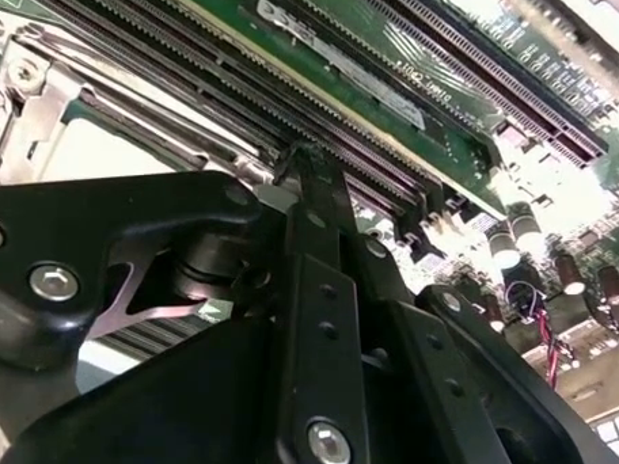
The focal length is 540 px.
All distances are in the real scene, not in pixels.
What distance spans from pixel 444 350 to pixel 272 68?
0.087m

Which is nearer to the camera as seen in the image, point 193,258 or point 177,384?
point 177,384

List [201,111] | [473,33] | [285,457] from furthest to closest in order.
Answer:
1. [201,111]
2. [473,33]
3. [285,457]

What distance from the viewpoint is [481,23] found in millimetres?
131

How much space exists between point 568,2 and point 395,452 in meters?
0.062

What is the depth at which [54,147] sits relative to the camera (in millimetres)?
152

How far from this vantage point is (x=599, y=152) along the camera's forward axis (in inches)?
5.65

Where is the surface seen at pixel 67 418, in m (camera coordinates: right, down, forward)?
(-0.028, 0.021, 0.060)

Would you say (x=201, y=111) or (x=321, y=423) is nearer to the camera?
(x=321, y=423)

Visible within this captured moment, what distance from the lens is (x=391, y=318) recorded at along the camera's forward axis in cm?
9.9

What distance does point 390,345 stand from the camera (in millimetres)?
97

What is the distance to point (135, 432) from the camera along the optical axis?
6.2 centimetres

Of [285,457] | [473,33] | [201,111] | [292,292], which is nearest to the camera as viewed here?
[285,457]

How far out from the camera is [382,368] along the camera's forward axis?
94mm

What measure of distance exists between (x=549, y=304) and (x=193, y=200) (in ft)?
0.473

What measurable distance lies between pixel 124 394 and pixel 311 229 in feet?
0.191

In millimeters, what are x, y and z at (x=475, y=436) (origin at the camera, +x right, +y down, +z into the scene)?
(23, 29, 78)

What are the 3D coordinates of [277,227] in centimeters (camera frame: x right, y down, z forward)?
(-0.7, -0.1, 12.0)

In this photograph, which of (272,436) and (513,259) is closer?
(272,436)

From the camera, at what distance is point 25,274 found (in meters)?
0.070

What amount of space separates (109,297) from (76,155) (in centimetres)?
7.4

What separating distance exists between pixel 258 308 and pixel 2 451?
0.155 feet

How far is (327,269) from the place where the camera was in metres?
0.100
